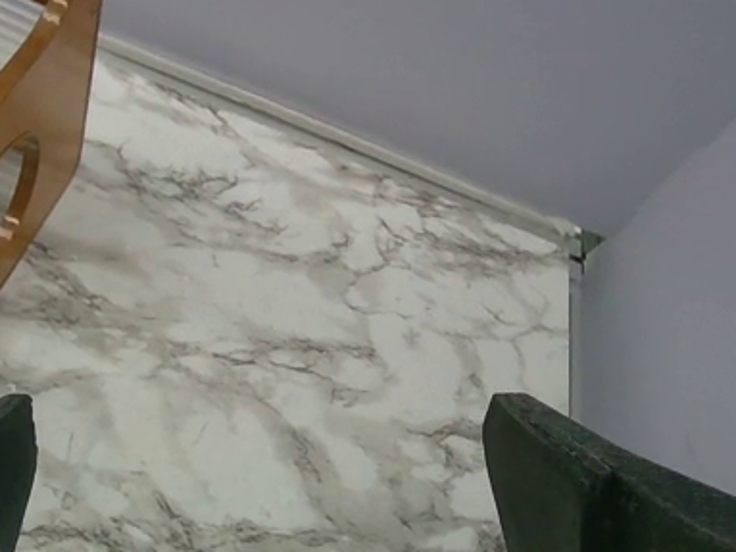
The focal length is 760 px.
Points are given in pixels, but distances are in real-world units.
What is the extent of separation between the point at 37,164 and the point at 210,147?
0.627ft

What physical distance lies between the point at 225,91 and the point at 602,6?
312 millimetres

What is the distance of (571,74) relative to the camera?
0.639 m

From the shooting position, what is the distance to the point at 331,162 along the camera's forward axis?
67.0 cm

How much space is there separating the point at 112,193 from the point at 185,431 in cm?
19.6

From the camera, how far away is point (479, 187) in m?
0.732

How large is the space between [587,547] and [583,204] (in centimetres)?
67.4

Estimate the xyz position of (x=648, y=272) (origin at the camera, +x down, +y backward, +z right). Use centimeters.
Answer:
(-0.3, -68.3, 24.3)

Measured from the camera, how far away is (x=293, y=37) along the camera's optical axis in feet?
2.110

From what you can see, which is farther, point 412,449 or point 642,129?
point 642,129

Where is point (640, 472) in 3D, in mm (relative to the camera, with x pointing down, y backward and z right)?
(26, -102, 36)

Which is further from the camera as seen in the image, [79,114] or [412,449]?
[412,449]

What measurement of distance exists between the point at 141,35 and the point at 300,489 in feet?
1.369

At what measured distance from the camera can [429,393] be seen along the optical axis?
0.576 metres

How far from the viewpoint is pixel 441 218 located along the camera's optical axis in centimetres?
68.5

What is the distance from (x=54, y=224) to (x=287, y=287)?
0.579ft

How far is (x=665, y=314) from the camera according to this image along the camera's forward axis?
0.636 metres

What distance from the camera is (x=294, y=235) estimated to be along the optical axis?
608 millimetres

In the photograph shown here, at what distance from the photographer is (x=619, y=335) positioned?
2.241ft

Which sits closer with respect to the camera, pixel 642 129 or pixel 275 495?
pixel 275 495

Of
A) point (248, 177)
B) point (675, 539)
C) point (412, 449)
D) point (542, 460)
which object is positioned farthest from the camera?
point (248, 177)

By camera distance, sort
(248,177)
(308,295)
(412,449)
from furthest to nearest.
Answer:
(248,177)
(308,295)
(412,449)

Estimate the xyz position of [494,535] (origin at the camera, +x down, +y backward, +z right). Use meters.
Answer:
(0.182, -0.532, 0.088)
